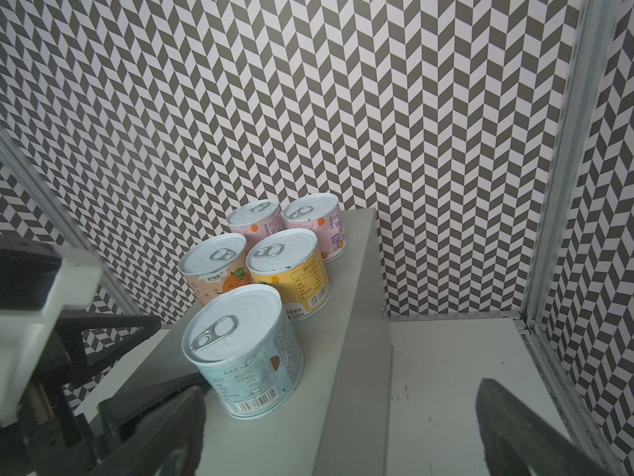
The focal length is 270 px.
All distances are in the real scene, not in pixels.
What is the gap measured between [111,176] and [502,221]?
2.985 ft

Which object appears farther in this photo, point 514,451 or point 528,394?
point 528,394

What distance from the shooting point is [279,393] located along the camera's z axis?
0.639 ft

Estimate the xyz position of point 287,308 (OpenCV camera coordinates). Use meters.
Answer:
(-0.028, 0.066, 0.261)

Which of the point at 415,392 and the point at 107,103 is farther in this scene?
the point at 107,103

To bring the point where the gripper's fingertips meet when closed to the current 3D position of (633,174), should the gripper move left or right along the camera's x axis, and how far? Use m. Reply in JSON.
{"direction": "right", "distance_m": 0.406}

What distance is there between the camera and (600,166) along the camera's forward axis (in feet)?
1.242

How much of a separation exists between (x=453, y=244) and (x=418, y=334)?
0.733 feet

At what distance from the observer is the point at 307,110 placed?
20.42 inches

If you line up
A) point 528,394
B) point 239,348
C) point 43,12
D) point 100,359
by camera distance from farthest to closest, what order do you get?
point 43,12, point 528,394, point 100,359, point 239,348

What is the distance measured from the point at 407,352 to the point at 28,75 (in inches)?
39.16

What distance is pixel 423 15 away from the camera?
1.356ft

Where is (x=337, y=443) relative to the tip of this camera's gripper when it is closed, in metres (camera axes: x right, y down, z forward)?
(0.011, 0.094, 0.107)

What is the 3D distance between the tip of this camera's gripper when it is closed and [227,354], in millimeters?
104

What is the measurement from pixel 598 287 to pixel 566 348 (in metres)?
0.171

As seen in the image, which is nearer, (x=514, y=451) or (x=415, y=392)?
(x=514, y=451)

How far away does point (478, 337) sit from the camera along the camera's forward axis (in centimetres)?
57.7

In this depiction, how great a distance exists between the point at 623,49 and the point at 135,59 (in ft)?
2.549

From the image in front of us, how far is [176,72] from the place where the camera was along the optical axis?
54.5 cm

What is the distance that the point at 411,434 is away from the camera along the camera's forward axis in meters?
0.462

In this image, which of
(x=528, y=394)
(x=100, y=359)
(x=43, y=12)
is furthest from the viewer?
(x=43, y=12)

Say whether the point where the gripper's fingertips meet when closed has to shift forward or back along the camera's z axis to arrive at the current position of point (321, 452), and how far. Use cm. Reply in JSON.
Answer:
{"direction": "forward", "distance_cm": 7.8}

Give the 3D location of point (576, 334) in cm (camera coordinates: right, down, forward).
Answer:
(48.3, 16.8, 45.9)

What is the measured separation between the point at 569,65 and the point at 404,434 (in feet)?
2.056

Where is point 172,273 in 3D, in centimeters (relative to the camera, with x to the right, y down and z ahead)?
(-43.2, 10.5, 82.5)

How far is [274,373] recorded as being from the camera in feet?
0.614

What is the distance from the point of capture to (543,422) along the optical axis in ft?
0.202
